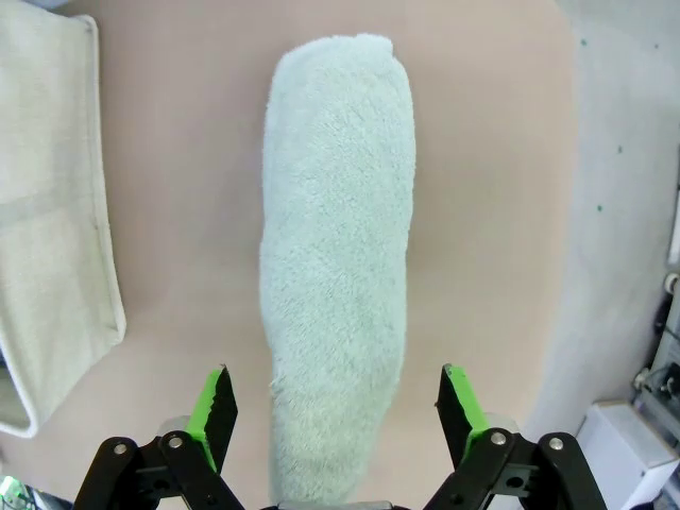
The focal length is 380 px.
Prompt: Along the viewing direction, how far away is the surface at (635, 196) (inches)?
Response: About 46.1 inches.

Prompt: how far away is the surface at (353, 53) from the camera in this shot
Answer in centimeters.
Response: About 20.0 centimeters.

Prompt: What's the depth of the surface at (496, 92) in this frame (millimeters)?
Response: About 243 millimeters.

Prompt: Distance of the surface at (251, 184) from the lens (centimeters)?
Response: About 26.1 centimeters.

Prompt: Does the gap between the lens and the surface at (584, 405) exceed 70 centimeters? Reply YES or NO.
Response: YES.

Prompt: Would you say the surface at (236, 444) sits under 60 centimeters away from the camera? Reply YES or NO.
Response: YES.

